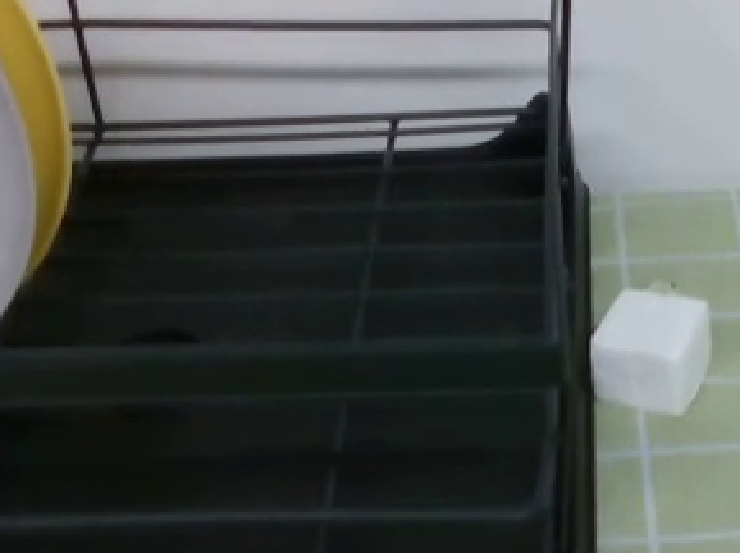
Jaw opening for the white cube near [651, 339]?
4.3 centimetres
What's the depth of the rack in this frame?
50.2 centimetres
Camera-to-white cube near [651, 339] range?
54.4 centimetres
